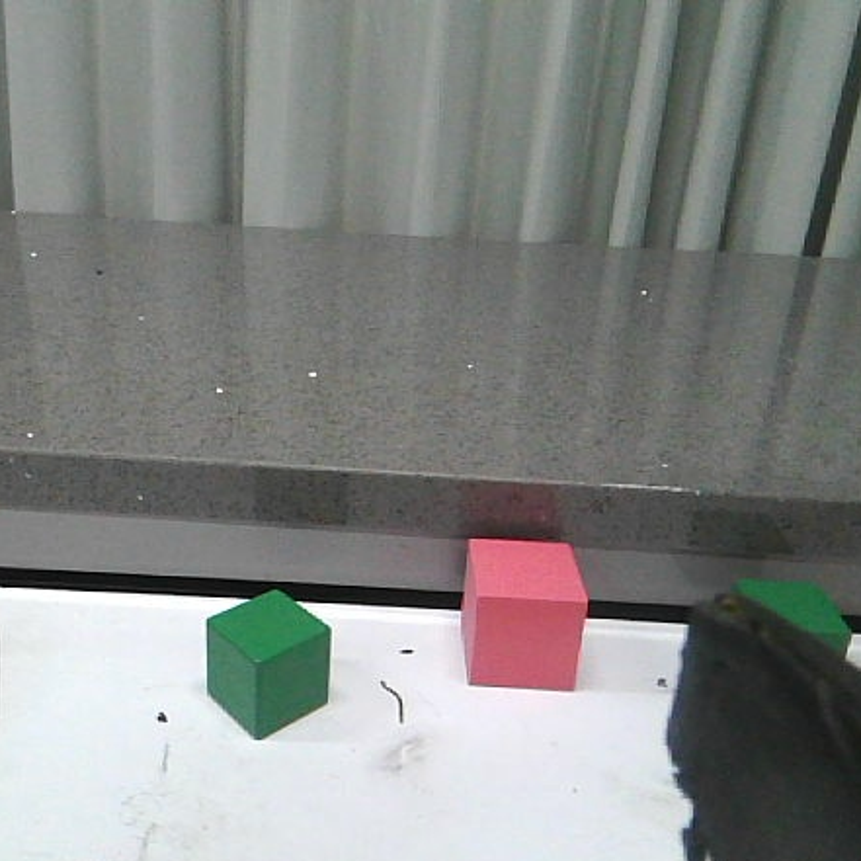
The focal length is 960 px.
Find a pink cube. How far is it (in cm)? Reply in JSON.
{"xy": [526, 600], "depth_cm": 51.2}
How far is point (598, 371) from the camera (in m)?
0.745
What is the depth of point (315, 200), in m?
1.154
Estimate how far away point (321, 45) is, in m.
1.081
